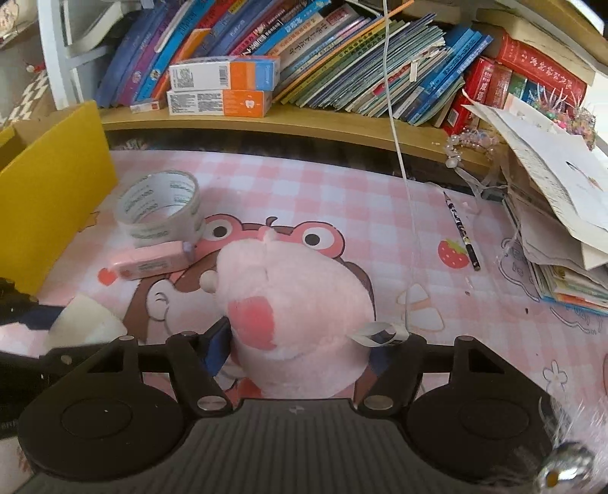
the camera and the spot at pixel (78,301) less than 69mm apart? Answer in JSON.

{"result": false}

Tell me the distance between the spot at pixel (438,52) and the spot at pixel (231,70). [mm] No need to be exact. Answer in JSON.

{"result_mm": 282}

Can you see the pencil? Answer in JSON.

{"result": true}

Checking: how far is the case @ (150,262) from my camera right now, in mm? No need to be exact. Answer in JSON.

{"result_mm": 210}

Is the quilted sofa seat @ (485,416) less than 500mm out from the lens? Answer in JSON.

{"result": null}

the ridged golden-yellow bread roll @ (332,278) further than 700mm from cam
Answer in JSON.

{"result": null}

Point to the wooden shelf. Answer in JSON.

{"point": [304, 125]}

